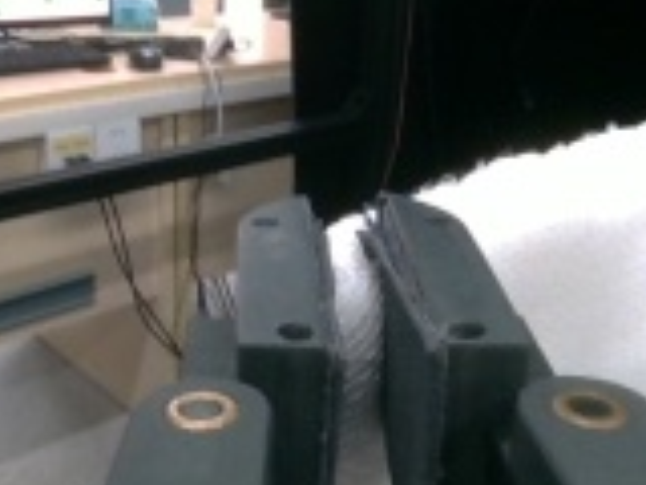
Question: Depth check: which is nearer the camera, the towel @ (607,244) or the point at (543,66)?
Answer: the towel @ (607,244)

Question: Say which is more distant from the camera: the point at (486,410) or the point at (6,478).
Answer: the point at (6,478)

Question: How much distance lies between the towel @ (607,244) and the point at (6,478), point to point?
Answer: about 1.64m

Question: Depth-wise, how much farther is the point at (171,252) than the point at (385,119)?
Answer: about 0.24m

